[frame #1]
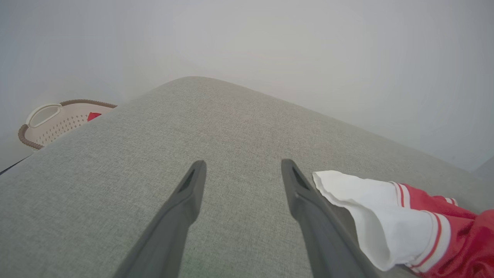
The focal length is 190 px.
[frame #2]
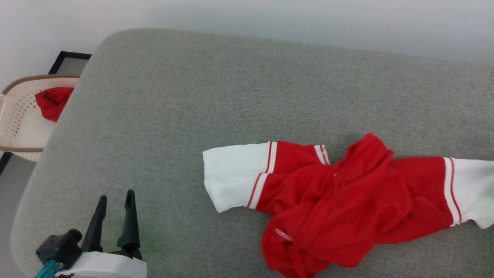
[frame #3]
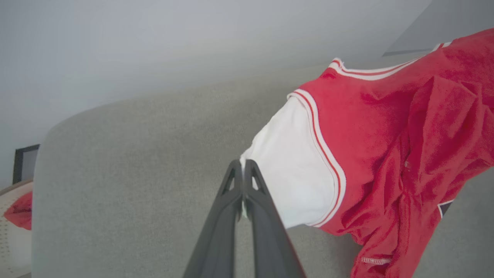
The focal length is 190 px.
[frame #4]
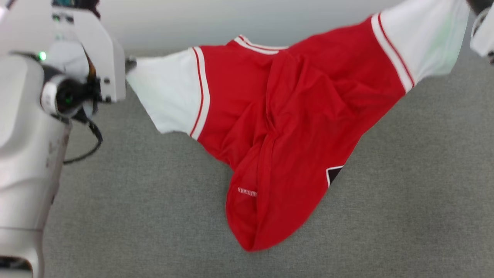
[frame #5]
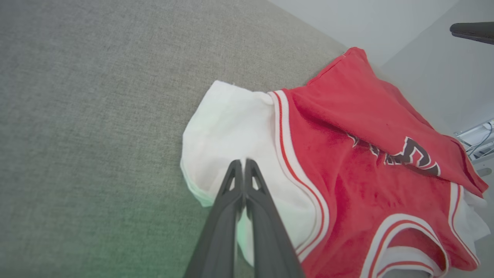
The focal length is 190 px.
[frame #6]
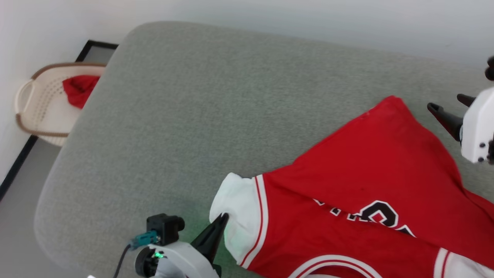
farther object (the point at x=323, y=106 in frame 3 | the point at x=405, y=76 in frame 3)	the point at x=405, y=76 in frame 3
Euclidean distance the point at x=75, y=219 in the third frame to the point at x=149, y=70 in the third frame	0.344 m
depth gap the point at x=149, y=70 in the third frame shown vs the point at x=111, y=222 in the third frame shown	0.204 m
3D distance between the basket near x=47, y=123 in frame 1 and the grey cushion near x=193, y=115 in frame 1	0.525 m
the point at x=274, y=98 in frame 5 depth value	0.153 m
